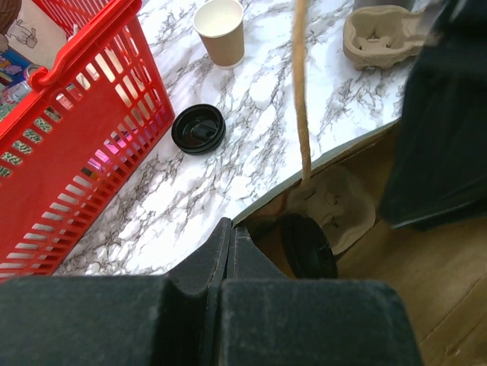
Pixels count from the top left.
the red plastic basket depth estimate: 14.4 in
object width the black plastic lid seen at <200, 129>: 3.5 in
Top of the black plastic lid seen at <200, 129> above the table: 1.5 in
